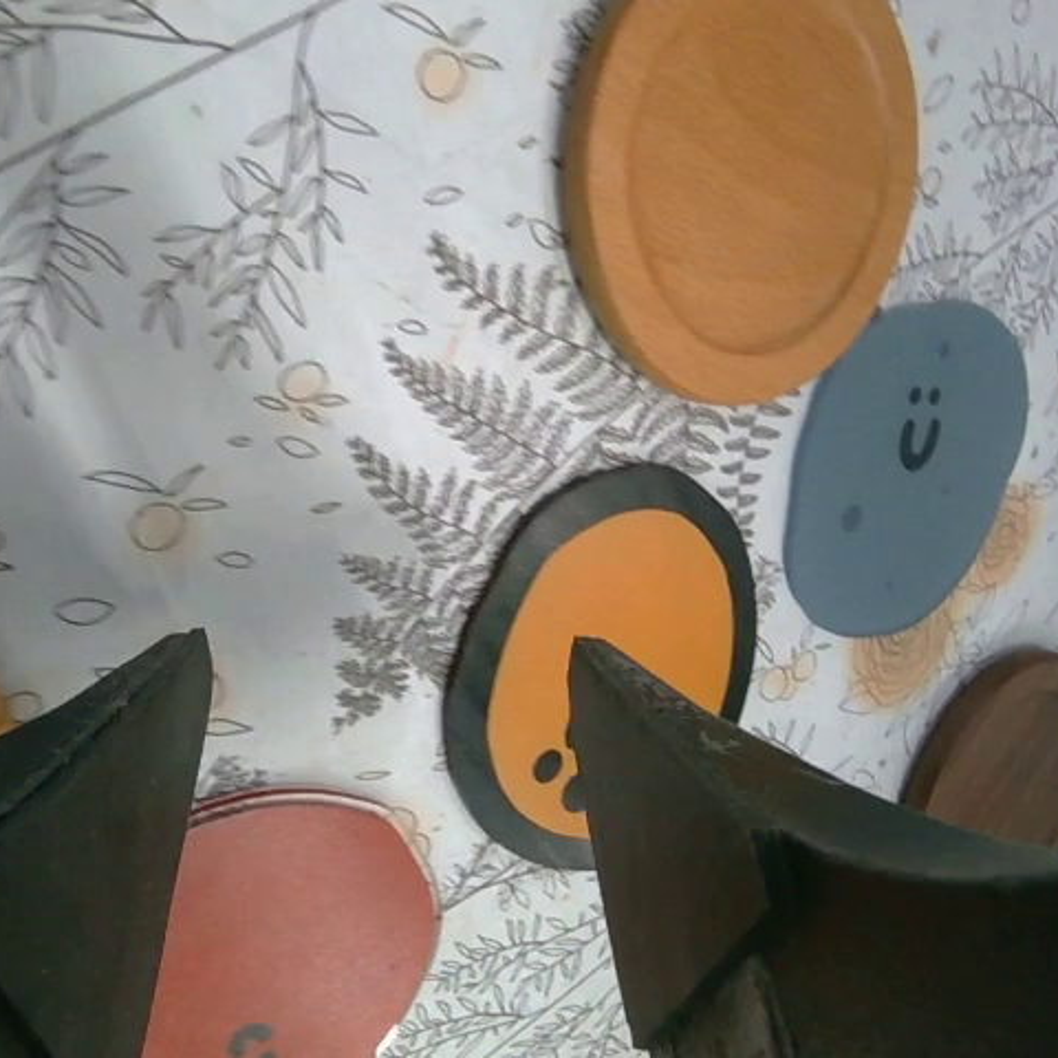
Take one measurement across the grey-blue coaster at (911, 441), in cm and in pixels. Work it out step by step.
True size ≈ 8.5 cm
Edges: (845, 633), (956, 303)
Apparent size = √((956 − 845)² + (633 − 303)²) = 348 px
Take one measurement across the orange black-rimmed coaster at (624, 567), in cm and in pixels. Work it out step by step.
True size ≈ 8.4 cm
Edges: (461, 793), (729, 516)
Apparent size = √((729 − 461)² + (793 − 516)²) = 385 px
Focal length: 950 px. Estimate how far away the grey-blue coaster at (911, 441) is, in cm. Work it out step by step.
Depth = focal length × true size ÷ apparent size = 950 × 8.5 ÷ 348 = 23.2 cm
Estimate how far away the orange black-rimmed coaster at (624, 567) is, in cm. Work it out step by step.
Depth = focal length × true size ÷ apparent size = 950 × 8.4 ÷ 385 = 20.7 cm
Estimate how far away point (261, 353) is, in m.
0.155
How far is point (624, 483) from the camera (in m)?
0.193
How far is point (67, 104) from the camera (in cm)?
13.3
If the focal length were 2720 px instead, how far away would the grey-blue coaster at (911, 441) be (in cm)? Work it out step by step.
Depth = focal length × true size ÷ apparent size = 2720 × 8.5 ÷ 348 = 66.4 cm
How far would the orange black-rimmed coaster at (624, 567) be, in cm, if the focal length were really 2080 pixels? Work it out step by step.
Depth = focal length × true size ÷ apparent size = 2080 × 8.4 ÷ 385 = 45.4 cm
